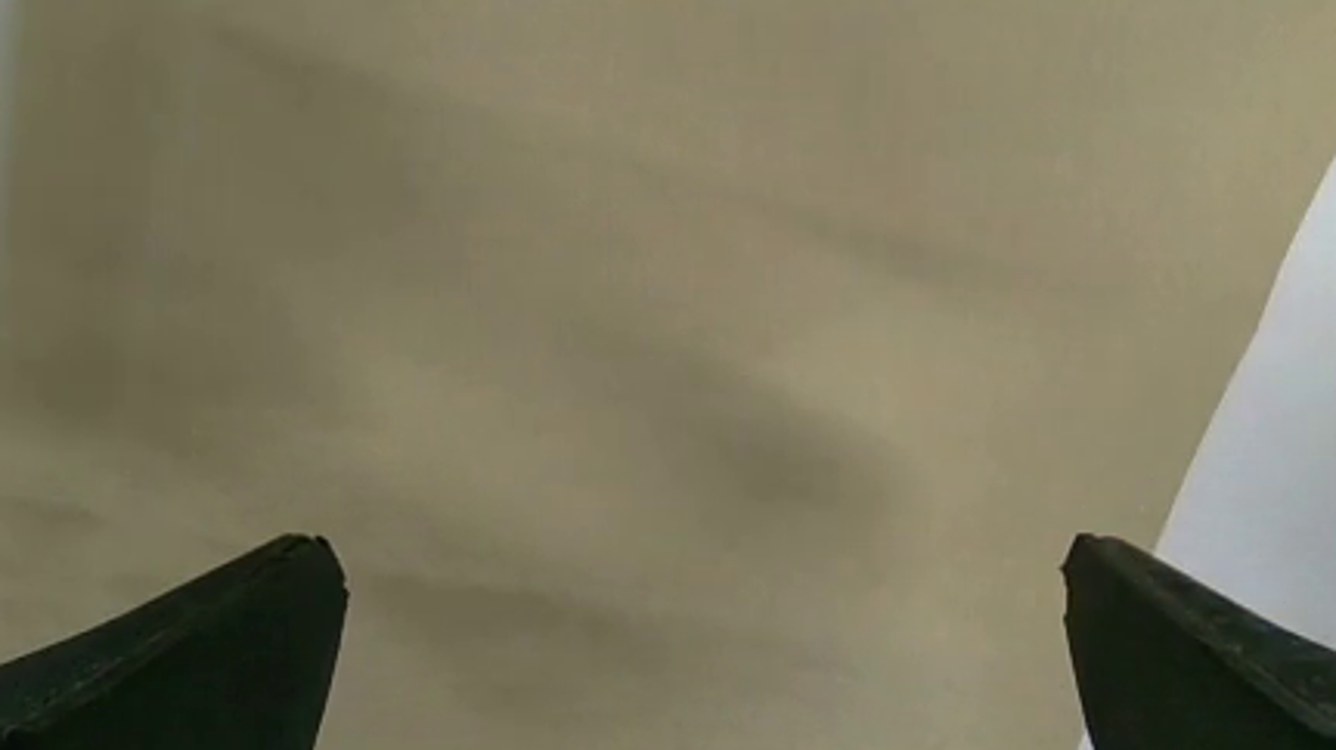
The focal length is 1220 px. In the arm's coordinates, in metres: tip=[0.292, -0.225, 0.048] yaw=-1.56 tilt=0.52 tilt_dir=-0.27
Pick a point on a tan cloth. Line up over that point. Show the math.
Tan cloth: at (664, 153)
Going straight down, the gripper lands at: (674, 460)
Gap right in the picture ≈ 0.000 m
Gap up in the picture ≈ 0.044 m
Picture right, in the arm's axes = (cos(yaw), sin(yaw)) = (cos(-1.56), sin(-1.56)) = (0.011, -1.000)
Picture up, in the arm's axes = (-sin(yaw), cos(yaw)) = (1.000, 0.011)
Move = gap right × picture right + gap up × picture up = 0.000 × (0.011, -1.000) + 0.044 × (1.000, 0.011) = (0.044, 0.000) m
Goal = tip + move = (0.292, -0.225) + (0.044, 0.000) = (0.336, -0.225) m
Length of the move = √(0.044² + 0.000²) = 0.044 m
Lined up before moving (within 0.02 m)? 0.044 ≥ 0.02, so no
